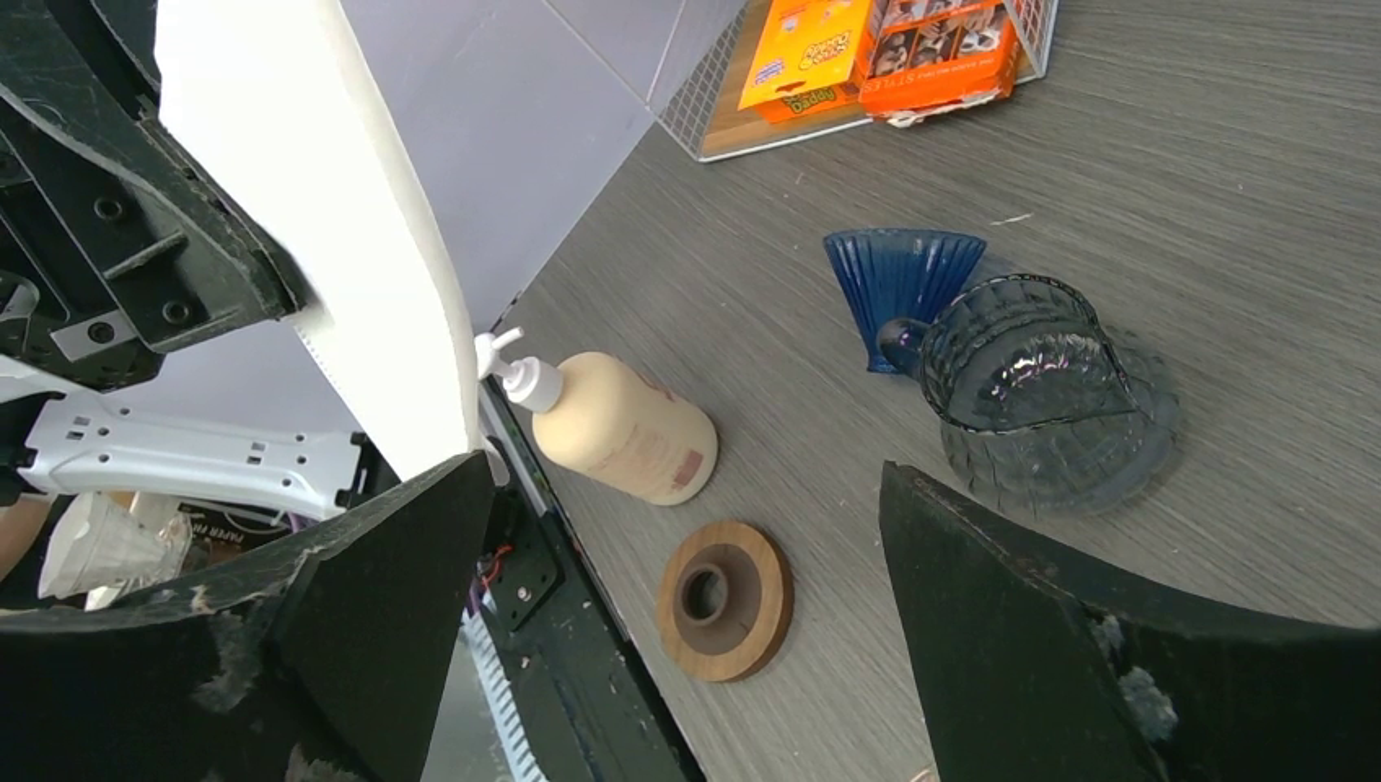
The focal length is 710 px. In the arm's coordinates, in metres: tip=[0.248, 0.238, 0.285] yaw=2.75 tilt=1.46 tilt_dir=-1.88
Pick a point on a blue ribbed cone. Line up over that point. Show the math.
Blue ribbed cone: pixel (904, 267)
Going straight down, the gripper lands at: (1035, 667)
Gap right in the picture ≈ -0.001 m
Gap up in the picture ≈ 0.199 m
Picture right, in the arm's axes = (cos(yaw), sin(yaw)) = (cos(2.75), sin(2.75)) = (-0.924, 0.382)
Picture up, in the arm's axes = (-sin(yaw), cos(yaw)) = (-0.382, -0.924)
Move = gap right × picture right + gap up × picture up = -0.001 × (-0.924, 0.382) + 0.199 × (-0.382, -0.924) = (-0.075, -0.184) m
New position = tip + move = (0.248, 0.238) + (-0.075, -0.184) = (0.173, 0.054) m
Distance to move = √((-0.075)² + (-0.184)²) = 0.199 m
Lined up to begin with (within 0.02 m)? 0.199 ≥ 0.02, so no
